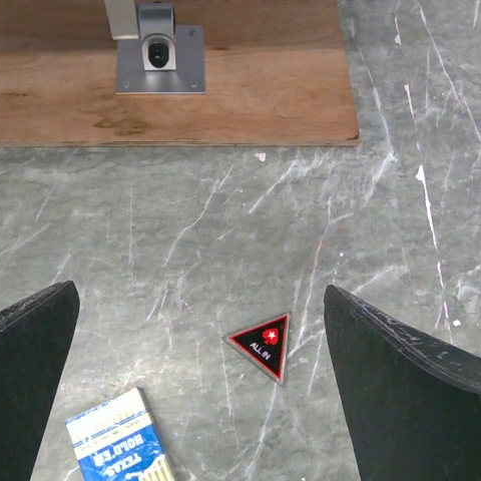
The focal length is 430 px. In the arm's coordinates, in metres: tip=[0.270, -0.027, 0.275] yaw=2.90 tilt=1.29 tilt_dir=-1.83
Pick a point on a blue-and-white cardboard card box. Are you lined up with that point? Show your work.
Blue-and-white cardboard card box: pixel (112, 431)
Going straight down, the gripper lands at: (190, 376)
Gap right in the picture ≈ -0.063 m
Gap up in the picture ≈ -0.046 m
Picture right, in the arm's axes = (cos(yaw), sin(yaw)) = (cos(2.90), sin(2.90)) = (-0.971, 0.239)
Picture up, in the arm's axes = (-sin(yaw), cos(yaw)) = (-0.239, -0.971)
Move = gap right × picture right + gap up × picture up = -0.063 × (-0.971, 0.239) + (-0.046) × (-0.239, -0.971) = (0.072, 0.030) m
Target = tip + move = (0.270, -0.027) + (0.072, 0.030) = (0.342, 0.003) m
Length of the move = √(0.072² + 0.030²) = 0.078 m
Lined up (within 0.02 m)? 0.078 ≥ 0.02, so no
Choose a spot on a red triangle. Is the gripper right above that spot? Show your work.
Red triangle: pixel (260, 341)
Going straight down, the gripper lands at: (190, 376)
Gap right in the picture ≈ 0.062 m
Gap up in the picture ≈ 0.031 m
Picture right, in the arm's axes = (cos(yaw), sin(yaw)) = (cos(2.90), sin(2.90)) = (-0.971, 0.239)
Picture up, in the arm's axes = (-sin(yaw), cos(yaw)) = (-0.239, -0.971)
Move = gap right × picture right + gap up × picture up = 0.062 × (-0.971, 0.239) + 0.031 × (-0.239, -0.971) = (-0.068, -0.015) m
Target = tip + move = (0.270, -0.027) + (-0.068, -0.015) = (0.202, -0.042) m
Length of the move = √((-0.068)² + (-0.015)²) = 0.070 m
Lined up (within 0.02 m)? 0.070 ≥ 0.02, so no
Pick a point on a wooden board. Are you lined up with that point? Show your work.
Wooden board: pixel (38, 99)
Going straight down, the gripper lands at: (190, 376)
Gap right in the picture ≈ -0.177 m
Gap up in the picture ≈ 0.286 m
Picture right, in the arm's axes = (cos(yaw), sin(yaw)) = (cos(2.90), sin(2.90)) = (-0.971, 0.239)
Picture up, in the arm's axes = (-sin(yaw), cos(yaw)) = (-0.239, -0.971)
Move = gap right × picture right + gap up × picture up = -0.177 × (-0.971, 0.239) + 0.286 × (-0.239, -0.971) = (0.104, -0.320) m
Target = tip + move = (0.270, -0.027) + (0.104, -0.320) = (0.374, -0.347) m
Length of the move = √(0.104² + (-0.320)²) = 0.336 m
Lined up (within 0.02 m)? 0.336 ≥ 0.02, so no
